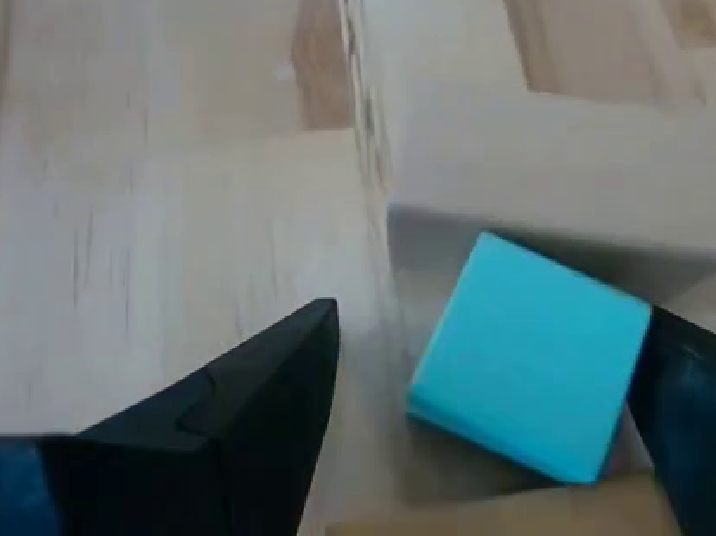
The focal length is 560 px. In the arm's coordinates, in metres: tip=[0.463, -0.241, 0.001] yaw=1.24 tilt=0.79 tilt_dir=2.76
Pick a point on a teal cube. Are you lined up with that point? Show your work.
Teal cube: at (530, 353)
Spot straight below the gripper: (484, 327)
Offset right in the picture: about 0.004 m
Offset up in the picture: about -0.010 m
Picture right, in the arm's axes = (cos(yaw), sin(yaw)) = (cos(1.24), sin(1.24)) = (0.325, 0.946)
Picture up, in the arm's axes = (-sin(yaw), cos(yaw)) = (-0.946, 0.325)
Move = offset right * picture right + offset up * picture up = 0.004 * (0.325, 0.946) + (-0.010) * (-0.946, 0.325) = (0.011, 0.001) m
Goal = tip + move = (0.463, -0.241) + (0.011, 0.001) = (0.474, -0.240) m
Distance to move = sqrt(0.011^2 + 0.001^2) = 0.011 m
Lined up (within 0.02 m)? 0.011 < 0.02, so yes
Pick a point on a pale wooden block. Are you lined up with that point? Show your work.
Pale wooden block: at (569, 189)
Spot straight below the gripper: (484, 327)
Offset right in the picture: about 0.012 m
Offset up in the picture: about 0.017 m
Picture right, in the arm's axes = (cos(yaw), sin(yaw)) = (cos(1.24), sin(1.24)) = (0.325, 0.946)
Picture up, in the arm's axes = (-sin(yaw), cos(yaw)) = (-0.946, 0.325)
Move = offset right * picture right + offset up * picture up = 0.012 * (0.325, 0.946) + 0.017 * (-0.946, 0.325) = (-0.012, 0.017) m
Goal = tip + move = (0.463, -0.241) + (-0.012, 0.017) = (0.451, -0.224) m
Distance to move = sqrt((-0.012)^2 + 0.017^2) = 0.021 m
Lined up (within 0.02 m)? 0.021 >= 0.02, so no
